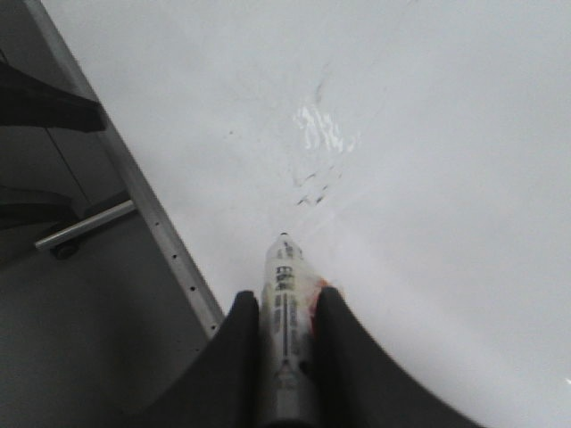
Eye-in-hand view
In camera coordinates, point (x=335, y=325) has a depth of 91mm.
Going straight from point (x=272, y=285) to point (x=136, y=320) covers 1182mm.
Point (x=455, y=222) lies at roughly 213mm from the camera.
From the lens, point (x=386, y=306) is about 228mm away.
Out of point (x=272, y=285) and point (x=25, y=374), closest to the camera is point (x=272, y=285).
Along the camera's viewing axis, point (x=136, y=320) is 1191mm out.
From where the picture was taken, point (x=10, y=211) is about 188mm away.
